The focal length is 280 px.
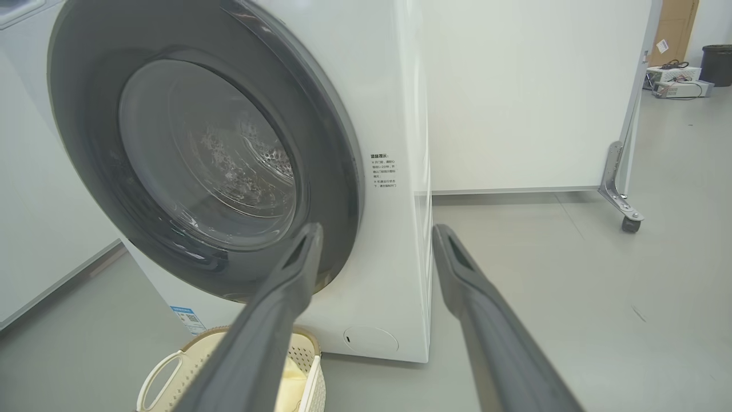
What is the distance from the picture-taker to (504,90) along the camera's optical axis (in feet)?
2.595

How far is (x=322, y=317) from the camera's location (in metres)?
0.508

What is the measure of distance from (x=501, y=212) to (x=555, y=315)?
432 mm

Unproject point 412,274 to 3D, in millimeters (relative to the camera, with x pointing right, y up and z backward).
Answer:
(72, -104, -409)

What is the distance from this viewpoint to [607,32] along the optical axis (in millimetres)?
677

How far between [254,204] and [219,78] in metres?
0.193

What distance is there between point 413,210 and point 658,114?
209.9cm

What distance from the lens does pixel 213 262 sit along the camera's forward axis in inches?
18.58

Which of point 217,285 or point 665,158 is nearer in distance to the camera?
point 217,285

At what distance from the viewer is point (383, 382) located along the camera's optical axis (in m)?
0.532

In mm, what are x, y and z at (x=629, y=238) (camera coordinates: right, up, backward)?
(746, -98, -756)

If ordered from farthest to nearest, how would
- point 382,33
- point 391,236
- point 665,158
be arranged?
point 665,158, point 391,236, point 382,33

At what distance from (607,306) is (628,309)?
1.55 inches

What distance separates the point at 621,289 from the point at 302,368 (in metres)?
0.722

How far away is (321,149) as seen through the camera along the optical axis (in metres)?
0.303

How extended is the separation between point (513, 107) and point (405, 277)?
2.198 feet

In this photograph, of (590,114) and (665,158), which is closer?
(590,114)

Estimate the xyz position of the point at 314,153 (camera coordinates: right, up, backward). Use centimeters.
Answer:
(-5.3, 5.5, -31.0)

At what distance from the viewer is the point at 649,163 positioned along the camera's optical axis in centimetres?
107.9

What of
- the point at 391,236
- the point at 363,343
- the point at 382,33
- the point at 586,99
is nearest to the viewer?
the point at 382,33

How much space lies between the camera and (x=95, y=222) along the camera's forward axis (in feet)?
2.926

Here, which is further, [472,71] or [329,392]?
[472,71]

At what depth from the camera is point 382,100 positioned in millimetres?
293
